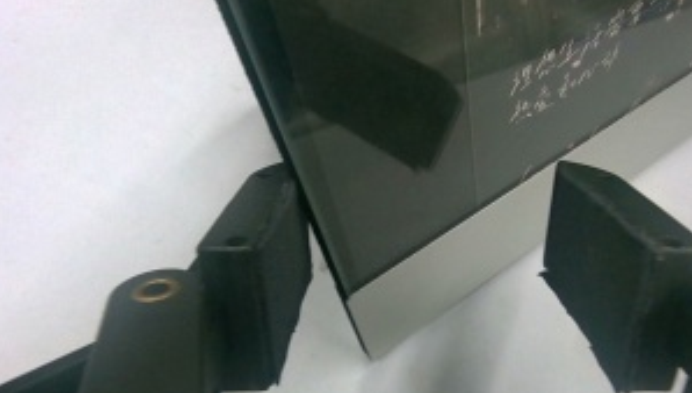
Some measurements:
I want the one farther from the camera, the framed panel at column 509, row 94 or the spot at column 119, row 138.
The spot at column 119, row 138
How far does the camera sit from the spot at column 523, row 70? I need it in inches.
3.7 inches
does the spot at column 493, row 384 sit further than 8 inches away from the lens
No
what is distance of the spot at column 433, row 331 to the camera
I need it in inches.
5.3 inches
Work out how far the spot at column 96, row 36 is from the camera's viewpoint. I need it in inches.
8.5 inches
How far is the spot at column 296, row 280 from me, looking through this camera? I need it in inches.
3.5 inches
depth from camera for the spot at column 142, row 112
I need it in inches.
7.5 inches
